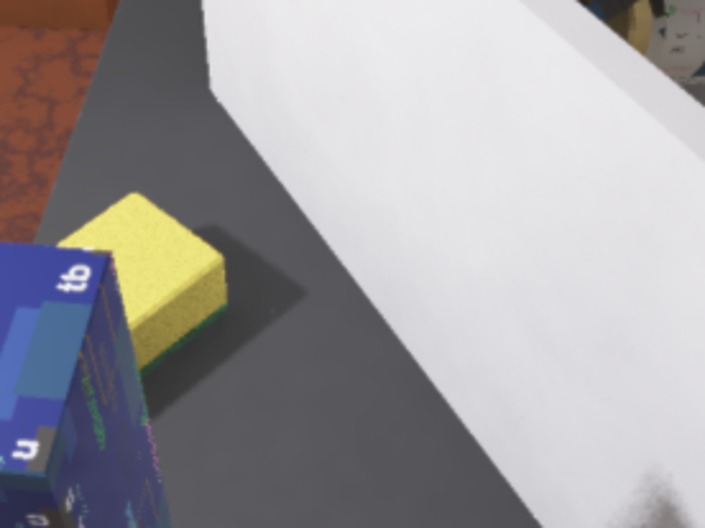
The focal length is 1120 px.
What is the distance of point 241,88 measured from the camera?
1.996ft

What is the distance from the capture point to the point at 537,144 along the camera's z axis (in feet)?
1.22

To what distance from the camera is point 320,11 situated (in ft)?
1.57

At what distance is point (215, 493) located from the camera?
482 mm

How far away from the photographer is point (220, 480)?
1.595ft

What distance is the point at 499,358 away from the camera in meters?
0.45
